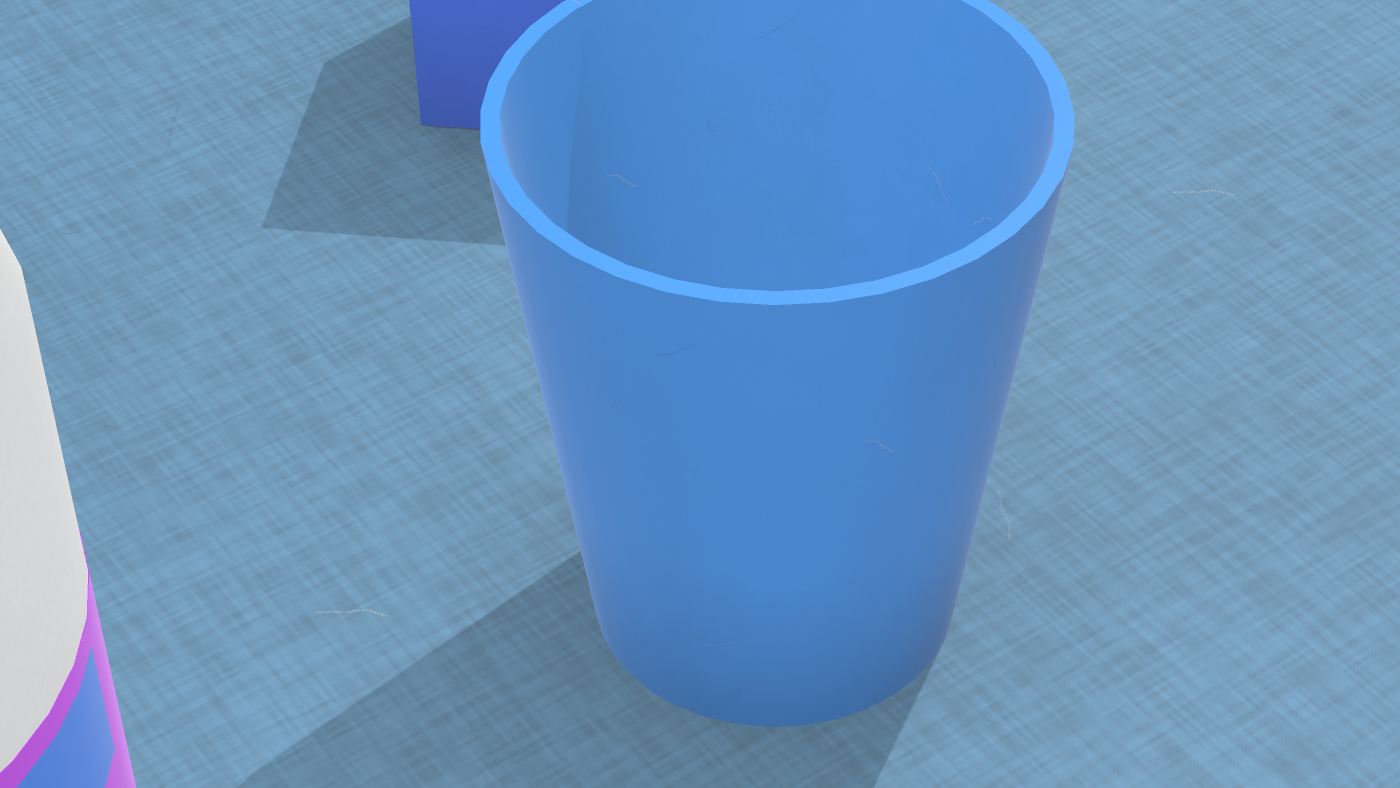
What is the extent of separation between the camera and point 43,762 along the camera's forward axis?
0.960 ft

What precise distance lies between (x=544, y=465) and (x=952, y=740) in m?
0.097

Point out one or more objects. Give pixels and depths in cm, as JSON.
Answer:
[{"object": "cup", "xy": [776, 415], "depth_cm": 42.6}]

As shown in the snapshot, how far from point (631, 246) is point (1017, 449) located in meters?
0.090

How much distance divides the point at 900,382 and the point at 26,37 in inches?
11.21

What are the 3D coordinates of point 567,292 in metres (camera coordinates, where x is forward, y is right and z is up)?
(0.425, -0.019, 0.015)

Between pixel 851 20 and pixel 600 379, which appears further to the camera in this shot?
pixel 851 20

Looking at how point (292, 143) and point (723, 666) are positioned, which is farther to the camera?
point (292, 143)

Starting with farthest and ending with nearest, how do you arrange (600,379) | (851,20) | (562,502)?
(562,502) → (851,20) → (600,379)

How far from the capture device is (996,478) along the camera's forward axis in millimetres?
531

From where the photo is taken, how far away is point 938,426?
1.445 ft

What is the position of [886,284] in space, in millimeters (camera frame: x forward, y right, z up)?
(411, 26, 15)

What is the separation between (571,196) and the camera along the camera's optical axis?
0.475m

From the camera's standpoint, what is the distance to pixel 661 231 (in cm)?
49.5

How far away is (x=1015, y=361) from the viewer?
45.5cm

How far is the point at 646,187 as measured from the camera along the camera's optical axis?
489mm

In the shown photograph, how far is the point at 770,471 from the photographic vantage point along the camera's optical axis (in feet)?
1.431

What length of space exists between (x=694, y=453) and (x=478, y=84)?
185 millimetres
